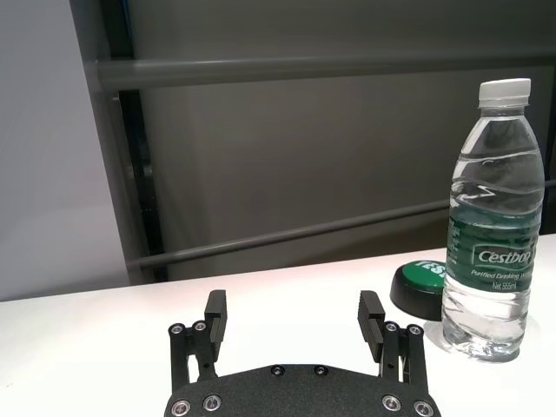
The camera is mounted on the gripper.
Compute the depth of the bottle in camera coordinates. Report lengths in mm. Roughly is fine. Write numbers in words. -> two hundred fifty-two millimetres
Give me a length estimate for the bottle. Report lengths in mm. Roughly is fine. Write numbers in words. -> two hundred sixteen millimetres
